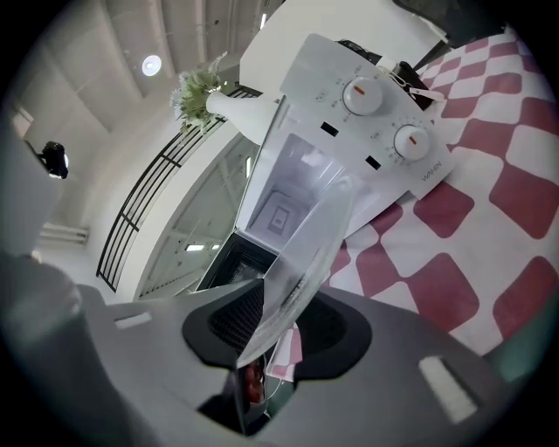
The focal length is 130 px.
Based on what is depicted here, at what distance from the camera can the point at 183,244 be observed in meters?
3.177

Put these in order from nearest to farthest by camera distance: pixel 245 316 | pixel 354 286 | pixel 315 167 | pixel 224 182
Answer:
pixel 245 316 < pixel 354 286 < pixel 315 167 < pixel 224 182

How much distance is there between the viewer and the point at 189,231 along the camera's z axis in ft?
10.251

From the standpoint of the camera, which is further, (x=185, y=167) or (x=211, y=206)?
(x=211, y=206)

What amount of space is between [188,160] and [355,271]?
2970 millimetres

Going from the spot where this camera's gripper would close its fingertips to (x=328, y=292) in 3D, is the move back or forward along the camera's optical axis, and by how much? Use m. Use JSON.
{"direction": "back", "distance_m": 0.025}

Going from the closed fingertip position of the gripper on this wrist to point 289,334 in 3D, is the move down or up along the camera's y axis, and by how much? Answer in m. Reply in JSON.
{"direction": "down", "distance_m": 0.243}

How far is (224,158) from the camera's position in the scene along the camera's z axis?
276.4 centimetres

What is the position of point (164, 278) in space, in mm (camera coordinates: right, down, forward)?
(-3320, 1715, 2938)

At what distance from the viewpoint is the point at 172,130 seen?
87.19 inches

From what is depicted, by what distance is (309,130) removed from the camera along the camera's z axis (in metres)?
0.156

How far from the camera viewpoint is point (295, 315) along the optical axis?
0.082 m

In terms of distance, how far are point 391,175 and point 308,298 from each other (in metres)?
0.204

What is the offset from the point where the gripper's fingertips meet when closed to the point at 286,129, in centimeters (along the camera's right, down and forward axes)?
(1.8, -17.9, 5.6)

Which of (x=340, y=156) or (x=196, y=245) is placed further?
(x=196, y=245)

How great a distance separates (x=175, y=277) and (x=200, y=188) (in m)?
3.348

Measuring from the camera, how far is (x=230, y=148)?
8.741 ft

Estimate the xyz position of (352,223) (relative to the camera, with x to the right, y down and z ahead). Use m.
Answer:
(0.144, 0.008, 0.241)

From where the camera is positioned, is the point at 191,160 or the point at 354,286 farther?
the point at 191,160

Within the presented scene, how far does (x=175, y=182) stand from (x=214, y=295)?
282.1cm

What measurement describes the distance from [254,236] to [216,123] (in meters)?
3.434

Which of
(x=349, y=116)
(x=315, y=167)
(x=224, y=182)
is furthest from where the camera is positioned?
(x=224, y=182)

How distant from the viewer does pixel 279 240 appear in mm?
422

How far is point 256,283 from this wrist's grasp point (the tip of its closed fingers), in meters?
0.014

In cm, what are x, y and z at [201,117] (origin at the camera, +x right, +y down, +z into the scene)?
(-20.6, -27.2, 26.8)

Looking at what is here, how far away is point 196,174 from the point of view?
2.156m

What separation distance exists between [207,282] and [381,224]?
0.388 m
